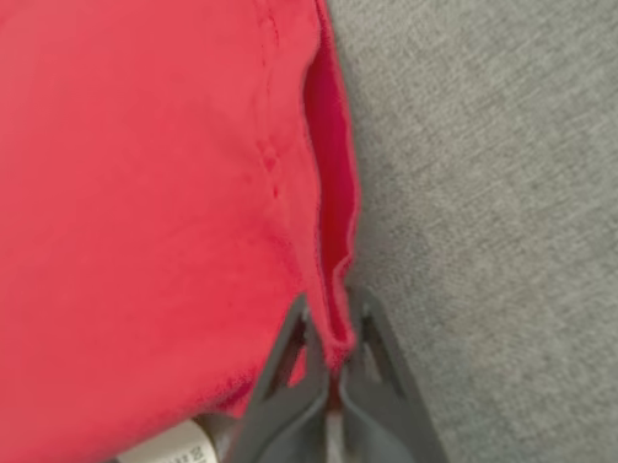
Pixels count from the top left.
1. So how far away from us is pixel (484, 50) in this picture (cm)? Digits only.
11.4
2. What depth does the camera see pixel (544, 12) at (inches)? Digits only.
4.3
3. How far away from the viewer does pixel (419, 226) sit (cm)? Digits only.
11.0
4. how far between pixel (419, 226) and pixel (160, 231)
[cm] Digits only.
6.6
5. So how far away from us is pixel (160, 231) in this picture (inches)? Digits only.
5.7
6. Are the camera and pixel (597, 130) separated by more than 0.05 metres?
yes
